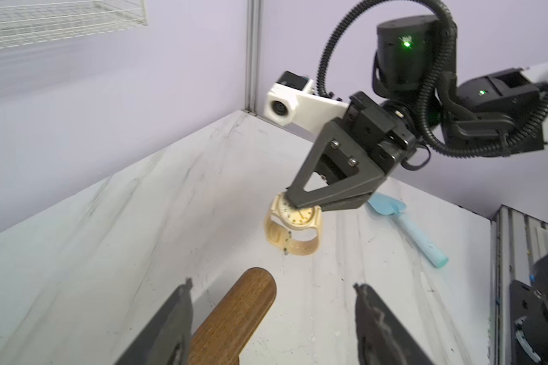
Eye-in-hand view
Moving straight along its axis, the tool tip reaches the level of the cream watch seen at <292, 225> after 0.11 m.
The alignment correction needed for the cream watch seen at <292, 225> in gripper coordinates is 0.01 m to the right and 0.07 m down.
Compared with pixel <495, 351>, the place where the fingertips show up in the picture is higher.
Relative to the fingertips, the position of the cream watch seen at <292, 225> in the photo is higher.
